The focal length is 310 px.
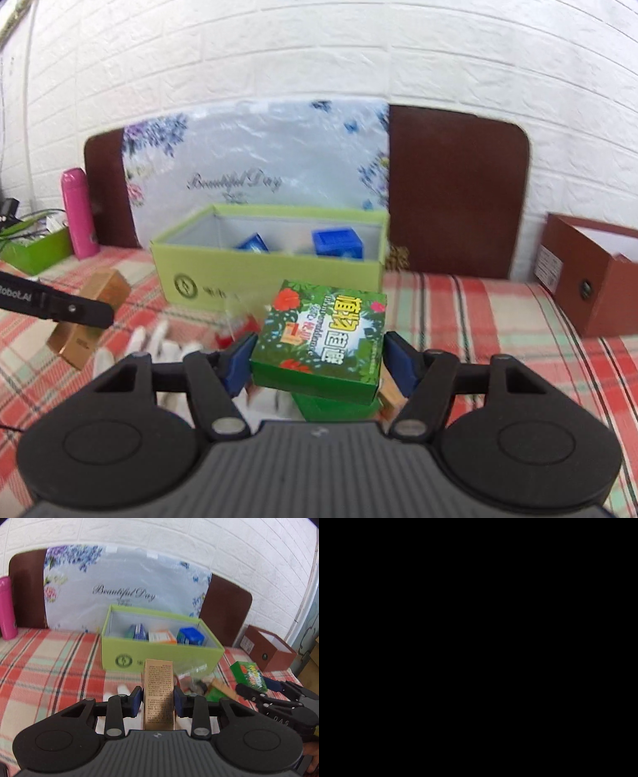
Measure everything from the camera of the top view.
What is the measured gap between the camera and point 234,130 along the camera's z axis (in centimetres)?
43.4

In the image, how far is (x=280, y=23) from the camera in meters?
0.372

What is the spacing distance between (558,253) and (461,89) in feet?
0.887

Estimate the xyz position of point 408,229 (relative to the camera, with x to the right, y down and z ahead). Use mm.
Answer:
(130, -43, 437)

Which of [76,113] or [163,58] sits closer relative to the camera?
[163,58]

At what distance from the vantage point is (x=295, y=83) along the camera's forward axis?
0.409m

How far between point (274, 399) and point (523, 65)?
52.8 cm

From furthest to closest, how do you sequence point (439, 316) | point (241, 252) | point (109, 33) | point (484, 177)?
point (109, 33) > point (484, 177) > point (439, 316) > point (241, 252)

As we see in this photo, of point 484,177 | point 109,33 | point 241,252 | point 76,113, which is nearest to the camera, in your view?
point 241,252

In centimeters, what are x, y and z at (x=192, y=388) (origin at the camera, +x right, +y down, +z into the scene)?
(-3.2, 3.3, 7.0)

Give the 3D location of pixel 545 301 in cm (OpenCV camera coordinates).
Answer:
(31.6, 5.8, 34.5)

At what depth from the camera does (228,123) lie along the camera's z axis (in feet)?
1.414

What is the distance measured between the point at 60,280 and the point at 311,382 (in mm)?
577

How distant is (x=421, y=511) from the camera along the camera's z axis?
33 mm

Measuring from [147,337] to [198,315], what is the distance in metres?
0.071

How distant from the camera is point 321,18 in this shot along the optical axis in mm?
358

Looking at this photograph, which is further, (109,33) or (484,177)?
(109,33)

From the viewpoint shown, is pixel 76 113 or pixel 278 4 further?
pixel 76 113

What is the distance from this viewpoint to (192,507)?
0.032m

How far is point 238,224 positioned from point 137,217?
241mm

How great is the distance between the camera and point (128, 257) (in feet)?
1.693

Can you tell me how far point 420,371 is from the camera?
89mm

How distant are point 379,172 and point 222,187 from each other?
0.246 m
